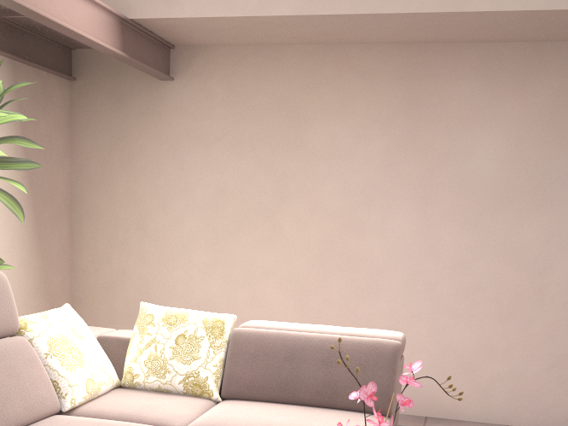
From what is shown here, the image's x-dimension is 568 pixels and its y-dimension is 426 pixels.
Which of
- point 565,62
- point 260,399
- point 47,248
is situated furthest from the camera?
point 47,248

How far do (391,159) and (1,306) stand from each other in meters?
2.72

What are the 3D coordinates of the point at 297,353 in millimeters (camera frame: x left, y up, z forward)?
(-61, -623, 3438)

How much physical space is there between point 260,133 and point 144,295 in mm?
1325

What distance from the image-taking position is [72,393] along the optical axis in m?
3.07

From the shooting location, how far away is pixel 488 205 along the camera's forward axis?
189 inches

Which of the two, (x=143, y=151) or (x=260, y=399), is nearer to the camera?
(x=260, y=399)

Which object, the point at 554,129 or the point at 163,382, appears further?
the point at 554,129

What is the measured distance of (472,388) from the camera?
4792 millimetres

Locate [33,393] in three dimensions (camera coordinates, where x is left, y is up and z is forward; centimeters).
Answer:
(96, -68, 287)

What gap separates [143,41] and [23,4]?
1360 millimetres

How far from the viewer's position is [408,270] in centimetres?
490

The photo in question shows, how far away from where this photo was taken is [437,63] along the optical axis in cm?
490

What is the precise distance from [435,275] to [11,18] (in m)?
2.87

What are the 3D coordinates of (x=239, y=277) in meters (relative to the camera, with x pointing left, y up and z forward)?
(0.30, -0.42, 5.15)

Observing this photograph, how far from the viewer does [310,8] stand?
14.4 feet

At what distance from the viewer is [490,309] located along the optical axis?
478cm

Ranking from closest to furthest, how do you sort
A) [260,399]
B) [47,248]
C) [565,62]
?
[260,399] < [565,62] < [47,248]

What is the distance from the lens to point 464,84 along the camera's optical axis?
486cm

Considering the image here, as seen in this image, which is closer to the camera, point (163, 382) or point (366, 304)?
point (163, 382)

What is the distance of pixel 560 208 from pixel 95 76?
3.07 metres

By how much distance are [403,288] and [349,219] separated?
1.80ft

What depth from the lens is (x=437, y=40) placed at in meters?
4.84
